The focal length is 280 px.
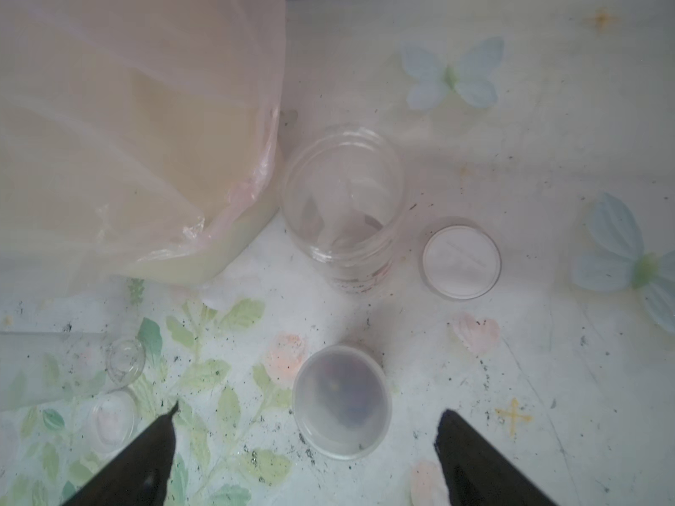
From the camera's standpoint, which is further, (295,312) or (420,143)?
(420,143)

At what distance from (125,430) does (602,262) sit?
485mm

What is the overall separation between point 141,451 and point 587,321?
0.324 meters

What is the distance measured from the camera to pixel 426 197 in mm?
302

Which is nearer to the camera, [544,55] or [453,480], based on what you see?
[453,480]

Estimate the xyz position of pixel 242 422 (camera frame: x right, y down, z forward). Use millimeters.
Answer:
(-95, 156, 265)

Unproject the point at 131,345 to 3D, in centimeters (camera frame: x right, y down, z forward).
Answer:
(-23.7, 9.9, 29.5)

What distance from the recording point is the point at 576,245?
0.278 metres

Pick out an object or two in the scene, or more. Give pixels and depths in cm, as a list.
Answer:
- lidded jar [342, 400]: 15.3 cm

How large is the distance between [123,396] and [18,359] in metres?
0.125

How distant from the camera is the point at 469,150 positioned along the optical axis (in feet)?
1.018

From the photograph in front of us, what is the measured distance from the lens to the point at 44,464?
0.899 ft

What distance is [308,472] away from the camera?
0.822 ft

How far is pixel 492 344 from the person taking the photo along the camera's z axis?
26.4 cm

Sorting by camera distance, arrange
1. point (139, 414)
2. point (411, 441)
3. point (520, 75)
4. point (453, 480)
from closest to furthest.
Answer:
point (453, 480)
point (411, 441)
point (139, 414)
point (520, 75)

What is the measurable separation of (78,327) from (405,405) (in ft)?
1.256

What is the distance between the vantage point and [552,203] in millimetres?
289

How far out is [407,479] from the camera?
24.3cm
